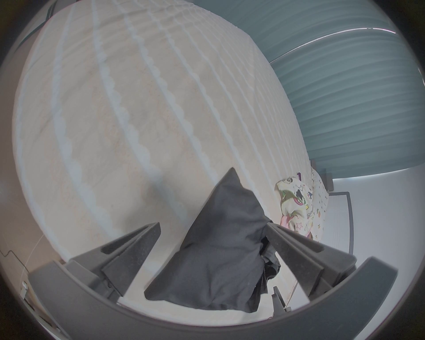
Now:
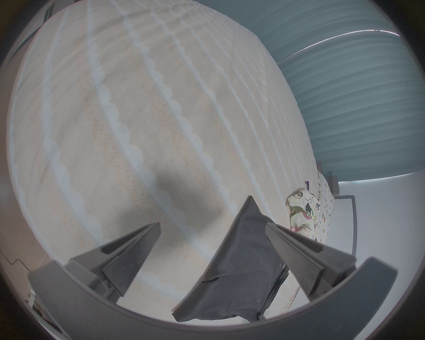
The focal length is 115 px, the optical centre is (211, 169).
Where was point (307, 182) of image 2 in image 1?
[298, 173]
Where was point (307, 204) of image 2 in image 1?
[298, 191]
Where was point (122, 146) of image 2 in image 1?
[114, 107]
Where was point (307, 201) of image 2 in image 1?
[297, 187]
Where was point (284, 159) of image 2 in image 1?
[272, 144]
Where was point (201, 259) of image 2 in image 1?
[178, 225]
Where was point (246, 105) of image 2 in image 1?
[230, 89]
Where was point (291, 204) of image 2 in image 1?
[280, 189]
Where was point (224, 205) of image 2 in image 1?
[204, 171]
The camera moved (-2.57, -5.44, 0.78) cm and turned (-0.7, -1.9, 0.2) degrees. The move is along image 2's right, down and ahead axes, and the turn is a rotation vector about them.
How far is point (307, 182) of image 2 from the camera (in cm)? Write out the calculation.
In image 1: (298, 173)
Lens distortion: too large to triangulate
Estimated depth ≈ 51.2 cm
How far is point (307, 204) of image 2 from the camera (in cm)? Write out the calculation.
In image 1: (298, 191)
Lens distortion: too large to triangulate
Estimated depth ≈ 32.1 cm
